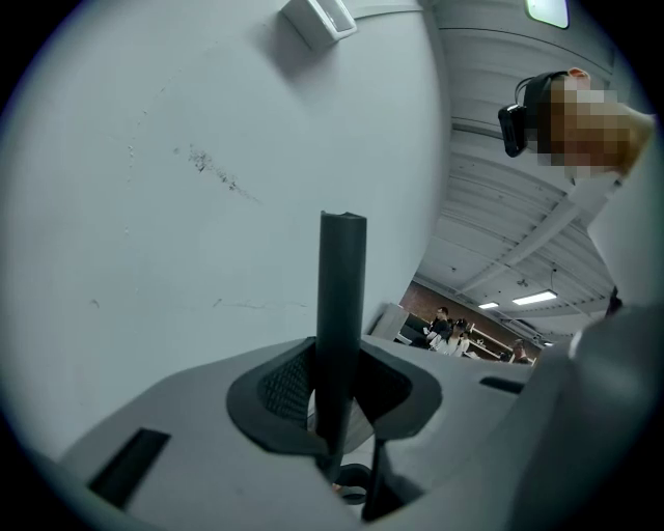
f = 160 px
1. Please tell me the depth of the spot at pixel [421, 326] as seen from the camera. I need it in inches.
118.7 in.
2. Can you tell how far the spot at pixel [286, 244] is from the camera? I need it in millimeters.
252 mm.
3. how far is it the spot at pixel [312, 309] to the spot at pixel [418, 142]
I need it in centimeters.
72.3 cm.
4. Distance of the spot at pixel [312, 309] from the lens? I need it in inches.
15.3 in.
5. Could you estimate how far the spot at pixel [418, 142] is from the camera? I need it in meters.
0.484 m.
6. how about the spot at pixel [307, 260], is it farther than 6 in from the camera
Yes.
